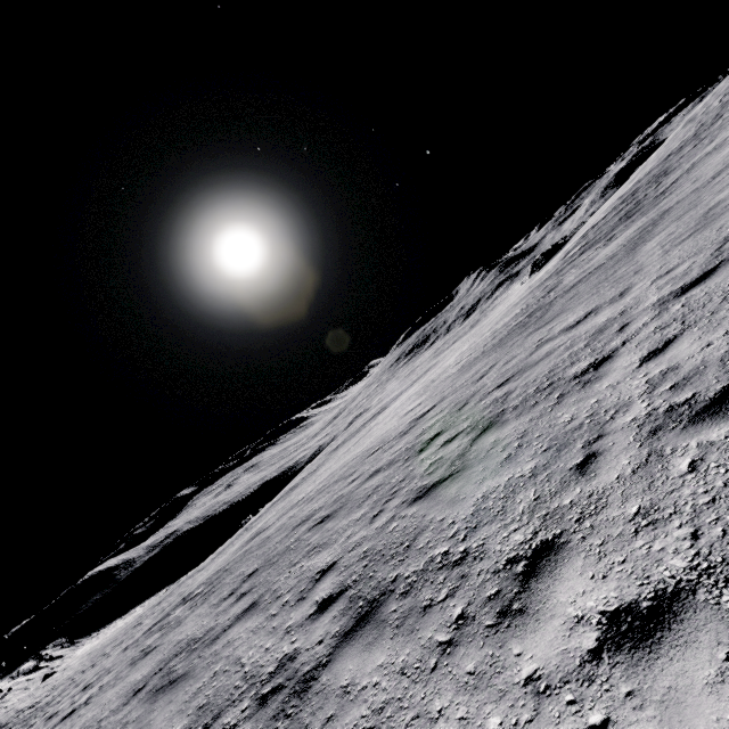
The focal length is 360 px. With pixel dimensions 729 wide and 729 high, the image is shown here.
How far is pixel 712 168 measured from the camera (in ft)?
51.3

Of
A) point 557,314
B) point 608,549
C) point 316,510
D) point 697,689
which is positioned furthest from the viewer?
point 557,314

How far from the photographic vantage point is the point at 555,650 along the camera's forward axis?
2.43 m

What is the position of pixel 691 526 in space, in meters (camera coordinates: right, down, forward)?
(2.25, 1.12, 2.50)

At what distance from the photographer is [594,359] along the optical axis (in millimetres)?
6484

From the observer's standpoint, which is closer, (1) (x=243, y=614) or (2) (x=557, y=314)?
(1) (x=243, y=614)

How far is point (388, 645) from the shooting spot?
358cm

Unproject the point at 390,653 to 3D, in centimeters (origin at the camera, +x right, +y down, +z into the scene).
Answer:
(24, 275, 347)

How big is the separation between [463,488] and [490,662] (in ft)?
9.50

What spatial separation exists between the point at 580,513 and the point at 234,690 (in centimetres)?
492

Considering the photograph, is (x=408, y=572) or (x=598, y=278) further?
(x=598, y=278)

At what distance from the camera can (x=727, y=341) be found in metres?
4.11

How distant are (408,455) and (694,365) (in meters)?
6.21

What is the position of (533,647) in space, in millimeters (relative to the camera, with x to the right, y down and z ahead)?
(1189, 1990, 2562)

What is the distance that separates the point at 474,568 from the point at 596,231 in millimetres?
30916

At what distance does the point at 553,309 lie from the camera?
43.9 feet

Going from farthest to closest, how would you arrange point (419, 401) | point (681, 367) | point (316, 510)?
point (419, 401)
point (316, 510)
point (681, 367)

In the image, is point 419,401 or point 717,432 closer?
point 717,432

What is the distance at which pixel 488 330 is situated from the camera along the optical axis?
76.1 ft

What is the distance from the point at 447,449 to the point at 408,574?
349cm

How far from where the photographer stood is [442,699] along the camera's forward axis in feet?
8.79

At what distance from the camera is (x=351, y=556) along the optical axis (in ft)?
19.9

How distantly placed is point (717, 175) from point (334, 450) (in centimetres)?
5203
